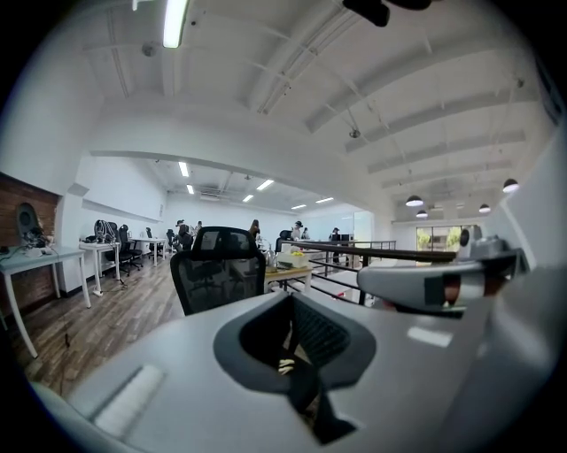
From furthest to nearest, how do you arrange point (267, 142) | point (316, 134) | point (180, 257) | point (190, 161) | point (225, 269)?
point (316, 134), point (267, 142), point (190, 161), point (225, 269), point (180, 257)

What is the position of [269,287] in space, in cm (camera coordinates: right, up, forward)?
(-37.4, -123.5, 252.0)

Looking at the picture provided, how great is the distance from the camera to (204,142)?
5.370ft

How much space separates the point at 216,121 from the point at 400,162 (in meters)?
5.237

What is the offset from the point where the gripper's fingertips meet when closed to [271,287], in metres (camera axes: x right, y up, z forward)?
(-0.345, -1.178, 2.405)

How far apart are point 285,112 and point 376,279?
332.3 centimetres

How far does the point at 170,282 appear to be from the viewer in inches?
85.10

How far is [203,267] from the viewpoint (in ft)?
1.927

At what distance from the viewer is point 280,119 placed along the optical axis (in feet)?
7.799

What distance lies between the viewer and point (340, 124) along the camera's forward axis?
2628 mm

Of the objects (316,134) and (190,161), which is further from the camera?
(316,134)

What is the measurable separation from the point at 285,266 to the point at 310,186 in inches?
79.22

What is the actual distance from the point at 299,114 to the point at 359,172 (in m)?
2.914

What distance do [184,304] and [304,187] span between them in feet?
9.195

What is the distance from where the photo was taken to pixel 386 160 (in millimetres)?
3745

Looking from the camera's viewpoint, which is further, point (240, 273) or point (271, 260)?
point (271, 260)

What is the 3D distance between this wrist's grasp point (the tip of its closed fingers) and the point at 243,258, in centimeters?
70.1

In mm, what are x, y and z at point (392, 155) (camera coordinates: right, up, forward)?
(3386, 2346, 3397)

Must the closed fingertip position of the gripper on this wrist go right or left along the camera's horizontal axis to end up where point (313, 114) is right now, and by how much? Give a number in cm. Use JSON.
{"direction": "right", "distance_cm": 53.5}

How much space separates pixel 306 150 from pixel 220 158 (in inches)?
75.35

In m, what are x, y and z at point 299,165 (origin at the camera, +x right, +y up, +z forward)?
(0.222, 1.282, 2.648)

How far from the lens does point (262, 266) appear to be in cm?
81.6

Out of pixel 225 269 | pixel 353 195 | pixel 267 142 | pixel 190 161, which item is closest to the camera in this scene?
pixel 225 269

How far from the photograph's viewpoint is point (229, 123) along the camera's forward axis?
1824 millimetres

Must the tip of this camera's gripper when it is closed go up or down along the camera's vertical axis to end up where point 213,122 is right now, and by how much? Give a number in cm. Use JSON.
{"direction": "up", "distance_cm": 177.0}

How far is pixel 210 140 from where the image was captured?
5.528 ft

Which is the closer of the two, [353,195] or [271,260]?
[271,260]
